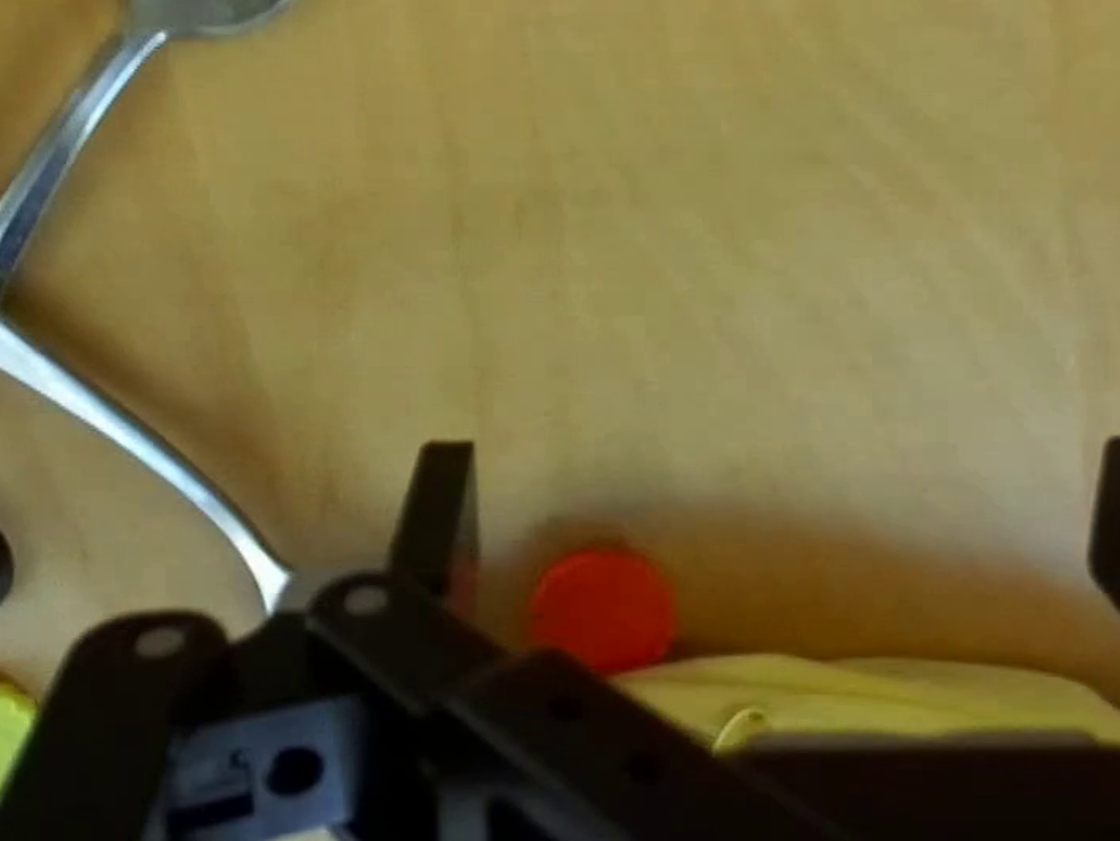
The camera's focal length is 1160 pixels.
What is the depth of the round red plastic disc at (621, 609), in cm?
25.6
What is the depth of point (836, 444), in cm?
24.2
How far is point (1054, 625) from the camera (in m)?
0.250
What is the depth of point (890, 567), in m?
0.249
